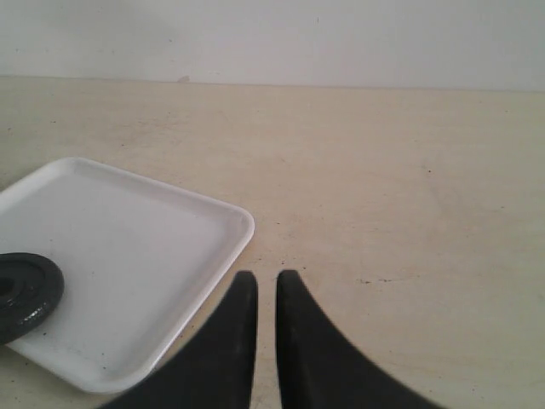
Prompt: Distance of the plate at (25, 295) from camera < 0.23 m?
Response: Nope.

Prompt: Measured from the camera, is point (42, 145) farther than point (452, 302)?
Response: Yep.

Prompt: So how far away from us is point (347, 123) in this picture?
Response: About 0.574 m.

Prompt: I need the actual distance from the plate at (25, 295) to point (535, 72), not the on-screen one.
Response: About 0.690 m.

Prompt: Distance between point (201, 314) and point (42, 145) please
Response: About 0.356 m.

